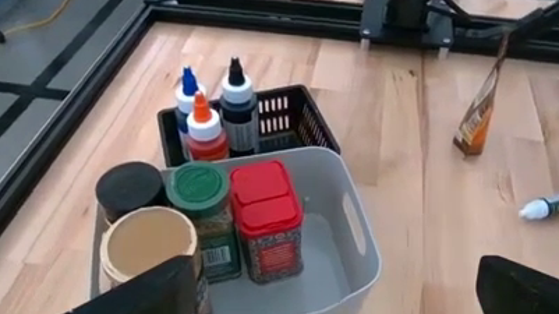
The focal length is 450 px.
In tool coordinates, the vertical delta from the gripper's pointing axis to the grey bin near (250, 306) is 15 cm down.
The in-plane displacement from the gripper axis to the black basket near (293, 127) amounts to 2 cm left and 4 cm down.
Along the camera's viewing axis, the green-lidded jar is 31 cm out.
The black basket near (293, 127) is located 40 cm from the end effector's fingertips.
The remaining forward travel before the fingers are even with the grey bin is 22 cm.
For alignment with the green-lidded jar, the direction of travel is left.
